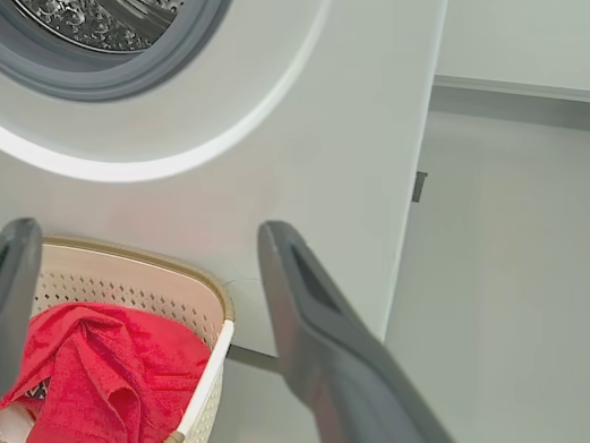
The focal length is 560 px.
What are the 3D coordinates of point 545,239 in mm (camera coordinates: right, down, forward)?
(316, 25, 854)

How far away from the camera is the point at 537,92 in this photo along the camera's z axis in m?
1.087

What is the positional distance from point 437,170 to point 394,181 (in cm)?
54.5

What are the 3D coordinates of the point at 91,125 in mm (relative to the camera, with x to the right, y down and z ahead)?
(-190, -93, 507)

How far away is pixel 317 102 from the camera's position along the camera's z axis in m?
0.434

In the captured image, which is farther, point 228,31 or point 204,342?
point 204,342

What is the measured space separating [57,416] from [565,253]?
2.179 ft

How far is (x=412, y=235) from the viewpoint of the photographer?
33.54 inches

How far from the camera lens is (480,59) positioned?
3.516 feet

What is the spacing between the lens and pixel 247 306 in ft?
1.908

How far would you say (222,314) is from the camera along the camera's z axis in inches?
20.59

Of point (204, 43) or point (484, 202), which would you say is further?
point (484, 202)

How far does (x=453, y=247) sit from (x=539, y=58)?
0.409m

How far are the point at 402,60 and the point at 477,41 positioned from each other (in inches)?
27.99

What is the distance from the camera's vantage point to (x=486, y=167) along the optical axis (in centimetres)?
99.3

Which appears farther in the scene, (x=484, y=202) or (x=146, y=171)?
(x=484, y=202)

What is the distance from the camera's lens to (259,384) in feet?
2.073

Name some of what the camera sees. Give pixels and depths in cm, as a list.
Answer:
- big white front-loading washing machine (343, 119): 43.9 cm
